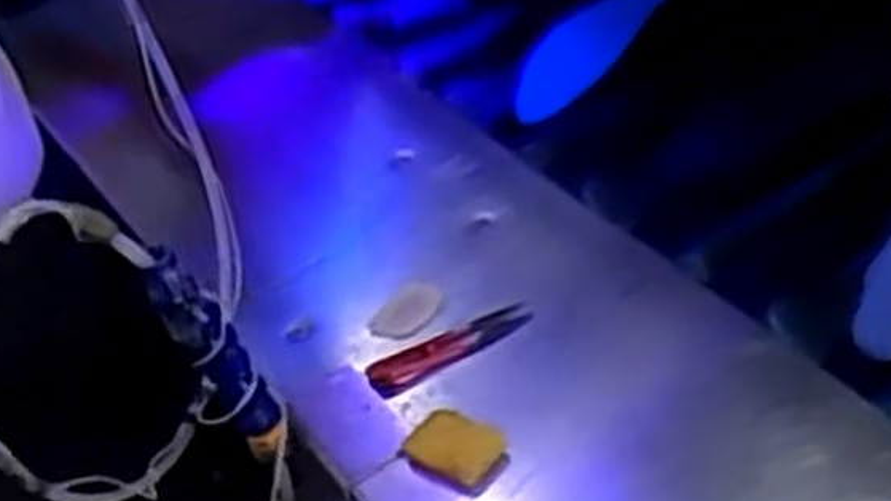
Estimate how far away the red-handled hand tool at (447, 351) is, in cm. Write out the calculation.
Edge pixels: (370, 386), (527, 308)
True span across the view ≈ 10.5 cm
Apparent span = √((527 - 370)² + (386 - 308)²) = 175 px
Focal length ≈ 1270 px
Depth = focal length · true span / apparent span = 1270 · 10.5 / 175 = 76.2 cm
